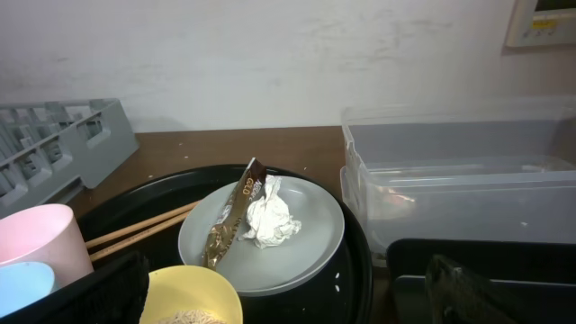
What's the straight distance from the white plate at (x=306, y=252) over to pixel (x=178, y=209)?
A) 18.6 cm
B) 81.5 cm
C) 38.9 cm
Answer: A)
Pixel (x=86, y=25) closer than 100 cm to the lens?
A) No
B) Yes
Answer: B)
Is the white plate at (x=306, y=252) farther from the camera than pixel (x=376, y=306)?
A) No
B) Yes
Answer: B)
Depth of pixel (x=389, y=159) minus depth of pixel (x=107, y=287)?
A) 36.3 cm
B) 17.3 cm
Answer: A)
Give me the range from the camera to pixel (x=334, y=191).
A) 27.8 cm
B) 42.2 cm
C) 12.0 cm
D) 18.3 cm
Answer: B)
